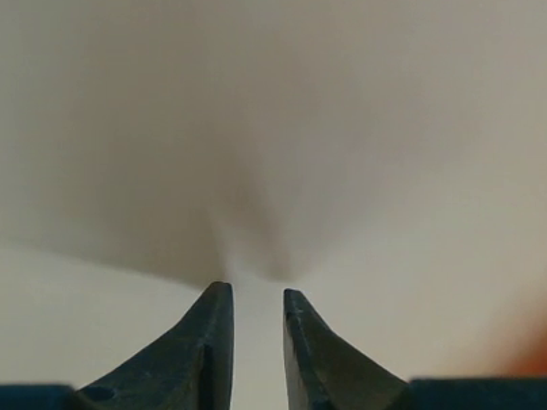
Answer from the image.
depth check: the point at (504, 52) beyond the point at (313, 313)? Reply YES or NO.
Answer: YES
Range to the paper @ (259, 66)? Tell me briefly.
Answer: 5.0 inches.
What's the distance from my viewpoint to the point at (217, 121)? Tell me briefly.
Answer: About 5.2 inches from the camera.
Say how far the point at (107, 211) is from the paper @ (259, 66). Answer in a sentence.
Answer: My estimate is 2.1 inches.
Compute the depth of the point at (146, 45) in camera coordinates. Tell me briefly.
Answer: Roughly 4.7 inches.
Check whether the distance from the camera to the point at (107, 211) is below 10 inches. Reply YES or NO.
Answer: YES
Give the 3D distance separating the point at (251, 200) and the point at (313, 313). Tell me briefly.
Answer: approx 1.6 inches
